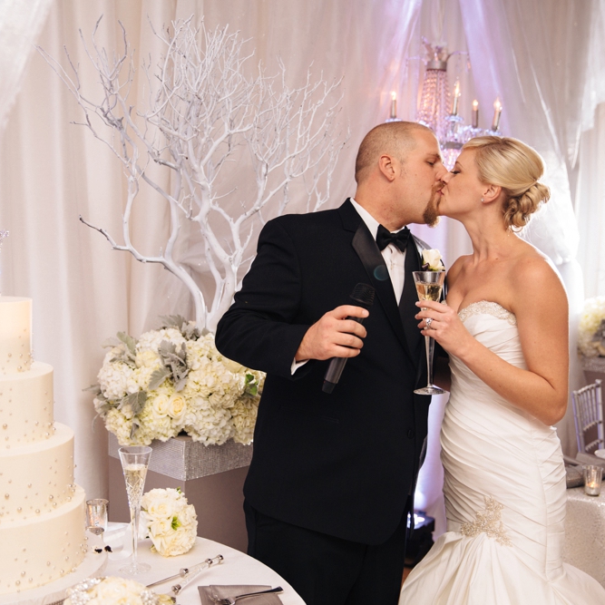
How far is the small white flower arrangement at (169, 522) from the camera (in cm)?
207.0
